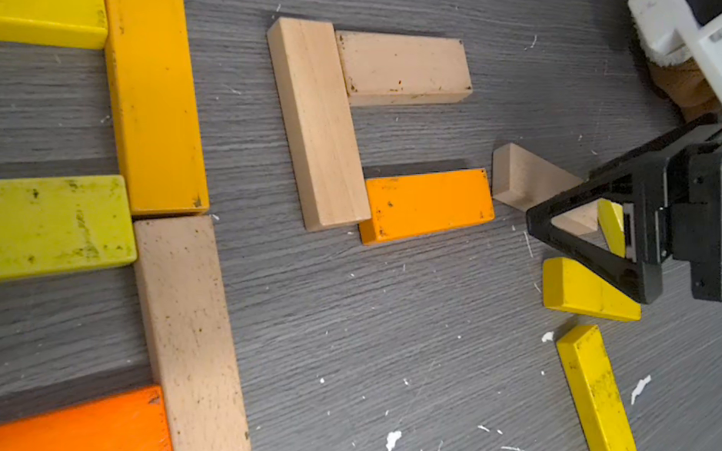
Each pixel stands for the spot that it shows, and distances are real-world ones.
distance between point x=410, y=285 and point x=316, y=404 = 3.2 inches
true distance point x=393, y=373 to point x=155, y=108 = 6.2 inches
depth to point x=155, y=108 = 7.7 inches
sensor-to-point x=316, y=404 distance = 8.9 inches
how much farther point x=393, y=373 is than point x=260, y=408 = 1.8 inches
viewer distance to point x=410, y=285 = 10.8 inches
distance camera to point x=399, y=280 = 10.6 inches
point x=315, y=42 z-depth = 9.8 inches
